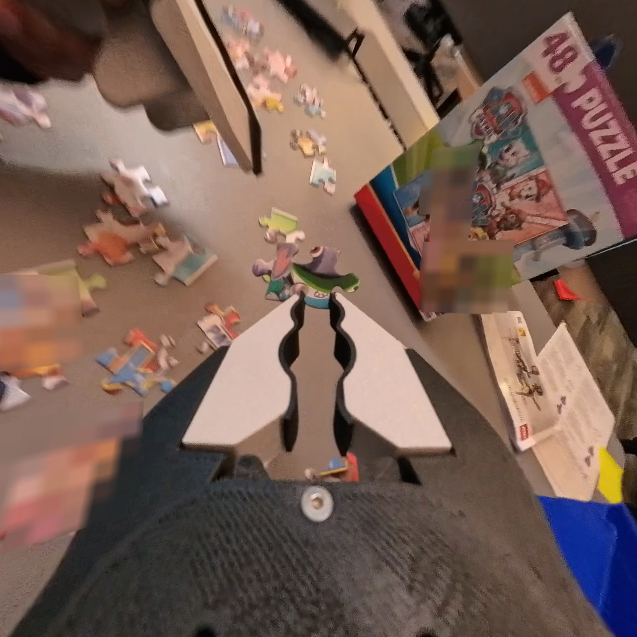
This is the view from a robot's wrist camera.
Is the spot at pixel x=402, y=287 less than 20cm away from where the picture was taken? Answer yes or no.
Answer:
no
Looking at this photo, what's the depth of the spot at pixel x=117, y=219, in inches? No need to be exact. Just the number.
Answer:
8
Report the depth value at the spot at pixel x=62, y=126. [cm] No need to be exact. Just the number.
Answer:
21
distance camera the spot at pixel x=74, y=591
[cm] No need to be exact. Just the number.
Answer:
4
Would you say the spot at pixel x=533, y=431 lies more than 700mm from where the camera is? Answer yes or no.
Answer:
no
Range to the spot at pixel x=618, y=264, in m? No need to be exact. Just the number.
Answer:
0.27
